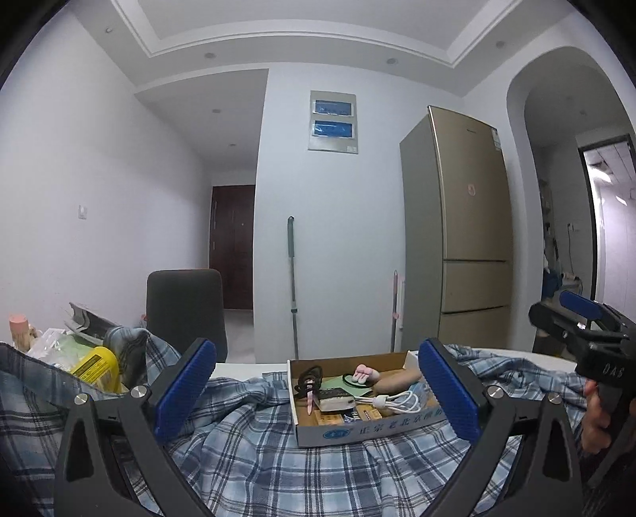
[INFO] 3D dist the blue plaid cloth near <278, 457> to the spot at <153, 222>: 2.6 m
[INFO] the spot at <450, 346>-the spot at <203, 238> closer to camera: The spot at <450, 346>
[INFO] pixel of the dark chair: <185, 310>
